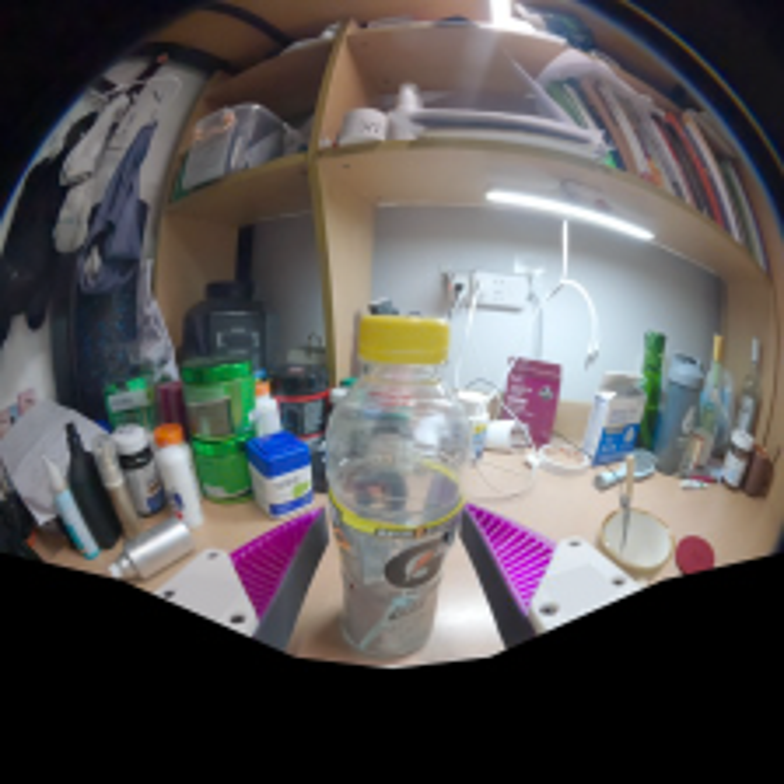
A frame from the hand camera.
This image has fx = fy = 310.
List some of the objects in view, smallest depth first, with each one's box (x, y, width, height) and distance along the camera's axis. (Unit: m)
- green plastic jar: [182, 357, 74, 84], 0.301 m
- blue and white container: [245, 430, 67, 88], 0.303 m
- green plastic jar: [192, 430, 60, 74], 0.315 m
- blue and white box: [584, 388, 64, 78], 0.430 m
- green glass bottle: [637, 332, 28, 116], 0.433 m
- maroon box: [500, 357, 60, 91], 0.513 m

